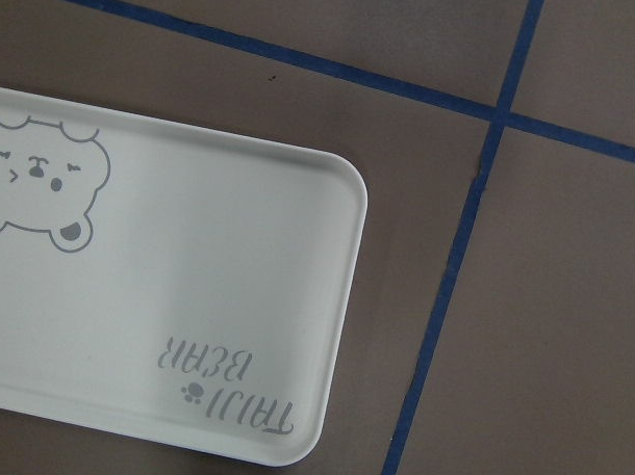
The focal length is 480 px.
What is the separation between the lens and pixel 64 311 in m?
0.35

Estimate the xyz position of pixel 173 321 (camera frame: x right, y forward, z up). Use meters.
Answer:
(-0.103, 0.344, -0.060)

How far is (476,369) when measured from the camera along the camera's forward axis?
338 millimetres

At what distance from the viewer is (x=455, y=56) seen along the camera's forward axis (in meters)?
0.33

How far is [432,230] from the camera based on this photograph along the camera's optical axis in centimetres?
33.4

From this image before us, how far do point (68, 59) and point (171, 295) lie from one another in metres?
0.18

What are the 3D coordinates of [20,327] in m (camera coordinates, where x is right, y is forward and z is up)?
(-0.214, 0.348, -0.065)

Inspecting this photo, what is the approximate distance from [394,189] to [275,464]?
209mm

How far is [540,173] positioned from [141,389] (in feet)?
1.05

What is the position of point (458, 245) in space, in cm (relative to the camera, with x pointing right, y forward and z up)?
(9.8, 33.4, -0.6)

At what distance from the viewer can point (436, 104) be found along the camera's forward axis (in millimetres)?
331

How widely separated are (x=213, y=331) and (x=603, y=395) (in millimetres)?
279

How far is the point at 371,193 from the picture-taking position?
1.098 feet

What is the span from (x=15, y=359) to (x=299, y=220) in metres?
0.23

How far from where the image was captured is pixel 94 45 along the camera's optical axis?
0.34 meters

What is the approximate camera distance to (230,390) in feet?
1.13

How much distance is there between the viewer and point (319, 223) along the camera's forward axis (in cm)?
33.6
